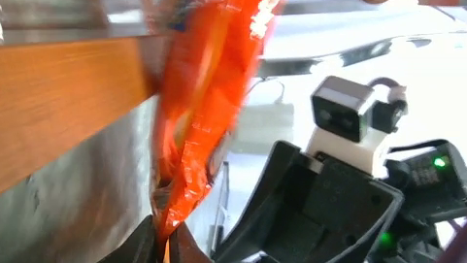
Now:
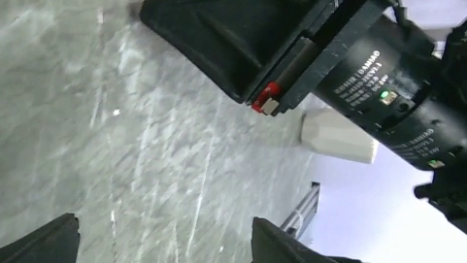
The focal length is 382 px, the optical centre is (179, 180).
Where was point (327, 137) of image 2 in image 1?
[246, 139]
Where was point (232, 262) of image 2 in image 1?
out of view
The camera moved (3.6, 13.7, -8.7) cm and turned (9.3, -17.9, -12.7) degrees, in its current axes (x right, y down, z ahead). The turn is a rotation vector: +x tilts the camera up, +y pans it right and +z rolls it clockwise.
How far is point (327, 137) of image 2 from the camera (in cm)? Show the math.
Match in image 1: (246, 139)
Lens distortion: small
Without the rotation = (246, 139) rotated by (-9.3, 17.9, 12.7) degrees = (381, 232)
Parallax in y = 232 - 137 = 95 px
Pixels from centre = 232 - 180 = 52 px
Depth = (focal length * move down - pixels from centre * move ahead) / parallax = (382 * 13.7 - 52 * (-8.7)) / 95 = (5233.4 - (-452.4)) / 95 = 5685.8 / 95 = 59.9 cm
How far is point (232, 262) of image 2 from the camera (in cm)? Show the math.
Match in image 1: out of view, so can't triangulate
Depth ≈ 47.4 cm
